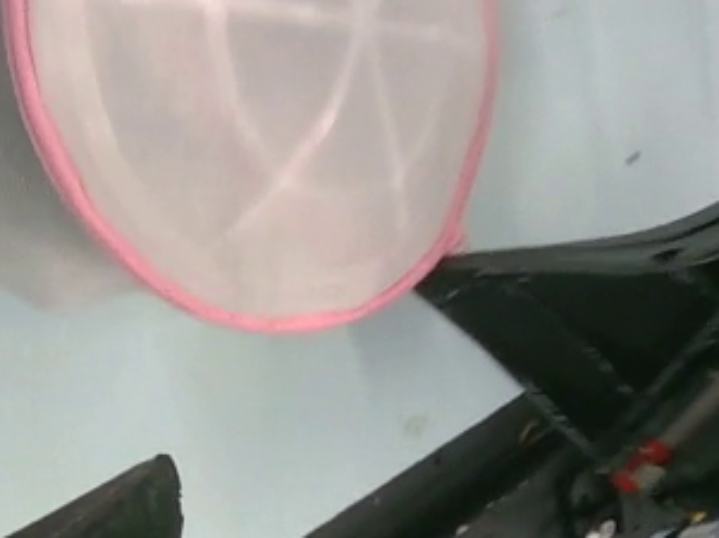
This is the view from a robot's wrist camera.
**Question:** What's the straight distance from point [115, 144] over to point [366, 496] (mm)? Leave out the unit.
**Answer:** 221

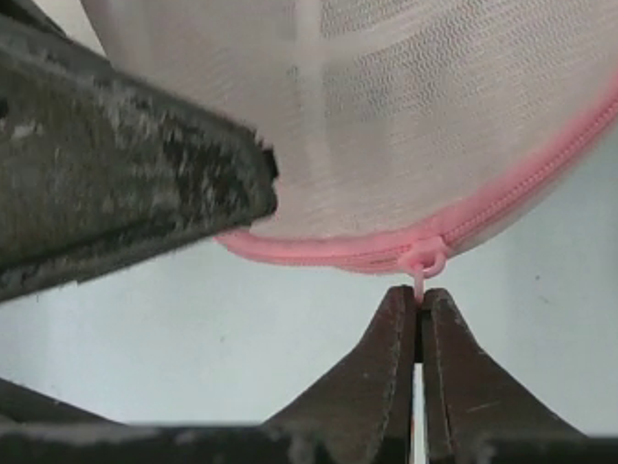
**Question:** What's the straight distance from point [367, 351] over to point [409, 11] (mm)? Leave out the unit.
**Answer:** 63

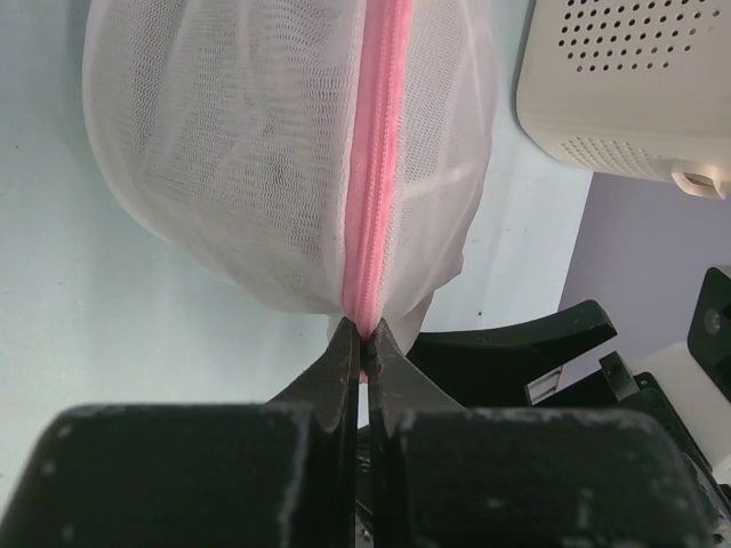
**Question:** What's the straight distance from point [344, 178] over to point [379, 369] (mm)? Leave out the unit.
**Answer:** 48

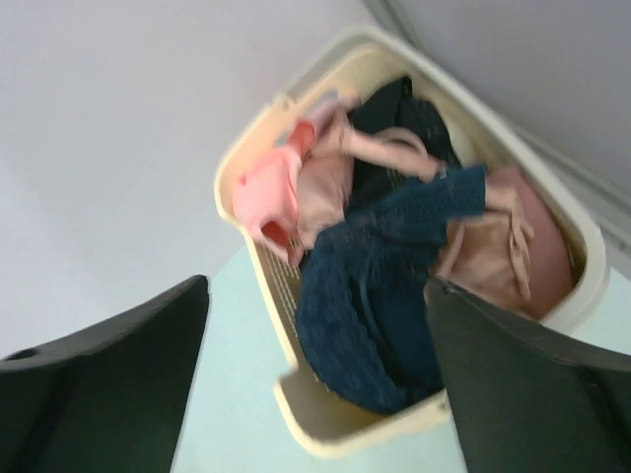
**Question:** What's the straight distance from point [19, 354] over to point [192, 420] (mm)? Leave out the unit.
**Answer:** 666

